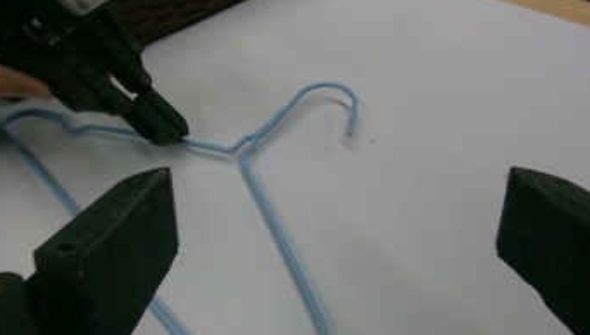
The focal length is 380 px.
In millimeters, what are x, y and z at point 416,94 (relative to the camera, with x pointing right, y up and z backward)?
(96, 58, -293)

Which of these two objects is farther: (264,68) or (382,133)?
(264,68)

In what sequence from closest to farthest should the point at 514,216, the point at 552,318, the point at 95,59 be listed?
the point at 514,216 < the point at 552,318 < the point at 95,59

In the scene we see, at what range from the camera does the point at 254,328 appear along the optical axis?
0.187 metres

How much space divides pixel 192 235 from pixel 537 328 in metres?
0.186

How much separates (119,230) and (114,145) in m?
0.242

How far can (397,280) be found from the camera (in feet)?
0.642

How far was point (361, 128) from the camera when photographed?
0.895ft

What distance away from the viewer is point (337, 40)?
1.168 feet

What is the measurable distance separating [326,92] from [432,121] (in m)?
0.086

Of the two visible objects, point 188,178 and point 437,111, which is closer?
point 188,178

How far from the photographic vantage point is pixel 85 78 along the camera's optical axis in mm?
222

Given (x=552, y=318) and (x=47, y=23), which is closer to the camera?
(x=552, y=318)

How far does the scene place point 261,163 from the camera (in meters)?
0.260

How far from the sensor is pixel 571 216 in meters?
0.073

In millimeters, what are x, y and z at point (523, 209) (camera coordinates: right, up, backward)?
(54, -10, -87)

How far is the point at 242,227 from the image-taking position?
228mm

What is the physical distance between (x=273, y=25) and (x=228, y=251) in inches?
10.26

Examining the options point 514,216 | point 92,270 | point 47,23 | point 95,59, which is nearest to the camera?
point 92,270

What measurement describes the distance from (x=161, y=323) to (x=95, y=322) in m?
0.145

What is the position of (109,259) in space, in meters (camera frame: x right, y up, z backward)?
(-0.032, -0.016, -0.066)

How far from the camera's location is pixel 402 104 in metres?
0.286

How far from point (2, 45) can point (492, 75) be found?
1.082ft
